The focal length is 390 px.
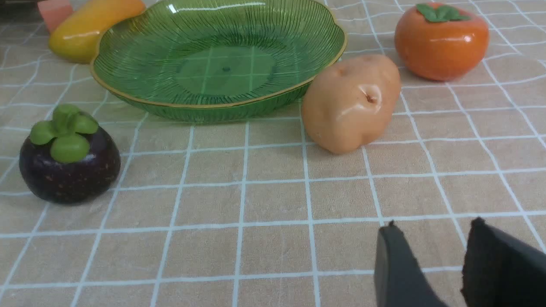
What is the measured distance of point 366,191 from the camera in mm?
283

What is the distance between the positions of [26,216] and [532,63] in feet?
1.552

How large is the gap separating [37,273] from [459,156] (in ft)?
1.011

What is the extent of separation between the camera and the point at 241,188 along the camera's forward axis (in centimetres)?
29.4

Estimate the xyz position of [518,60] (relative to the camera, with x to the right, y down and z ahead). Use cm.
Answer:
(25.2, -9.5, 40.1)

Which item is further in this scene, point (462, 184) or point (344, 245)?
point (462, 184)

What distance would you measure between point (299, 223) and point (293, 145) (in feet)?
0.262

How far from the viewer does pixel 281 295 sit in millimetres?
229

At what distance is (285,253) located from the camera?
0.820 feet

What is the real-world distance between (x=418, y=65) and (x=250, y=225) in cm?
22.6

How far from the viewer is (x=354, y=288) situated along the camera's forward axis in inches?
9.01

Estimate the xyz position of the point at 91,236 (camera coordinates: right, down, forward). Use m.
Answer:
(-0.123, 0.056, 0.272)

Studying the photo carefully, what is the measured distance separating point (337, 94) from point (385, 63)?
53 millimetres

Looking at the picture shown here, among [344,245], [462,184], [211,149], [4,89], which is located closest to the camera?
[344,245]

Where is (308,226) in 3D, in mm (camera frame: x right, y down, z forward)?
(24, 50, 264)

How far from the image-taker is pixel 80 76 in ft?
1.419

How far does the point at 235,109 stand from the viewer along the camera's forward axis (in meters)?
0.321

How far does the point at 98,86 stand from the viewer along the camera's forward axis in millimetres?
416

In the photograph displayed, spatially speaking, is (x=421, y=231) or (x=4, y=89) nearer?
(x=421, y=231)

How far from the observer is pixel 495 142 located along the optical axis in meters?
0.313

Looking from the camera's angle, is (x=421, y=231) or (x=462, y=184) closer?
(x=421, y=231)

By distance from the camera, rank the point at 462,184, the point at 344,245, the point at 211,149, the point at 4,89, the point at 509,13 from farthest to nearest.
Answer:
the point at 509,13 → the point at 4,89 → the point at 211,149 → the point at 462,184 → the point at 344,245

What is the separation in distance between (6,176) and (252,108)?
0.205 metres
